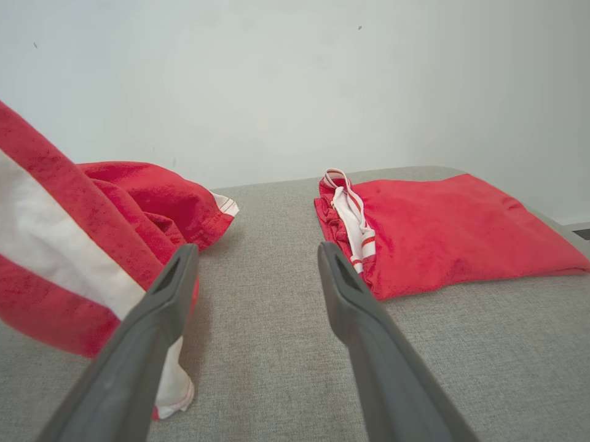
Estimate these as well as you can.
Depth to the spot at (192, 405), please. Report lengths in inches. The camera is 6.7 inches from the spot at (192, 405).
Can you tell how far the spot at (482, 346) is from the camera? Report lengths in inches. Its depth is about 8.1 inches.
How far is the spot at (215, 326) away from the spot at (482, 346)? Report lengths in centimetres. Estimated: 18.7 centimetres.
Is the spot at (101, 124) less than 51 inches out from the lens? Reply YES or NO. YES.
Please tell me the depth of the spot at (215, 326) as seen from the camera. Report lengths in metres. It's roughly 0.217 metres from the lens.
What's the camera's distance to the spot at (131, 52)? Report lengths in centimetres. Depth: 52.5 centimetres.
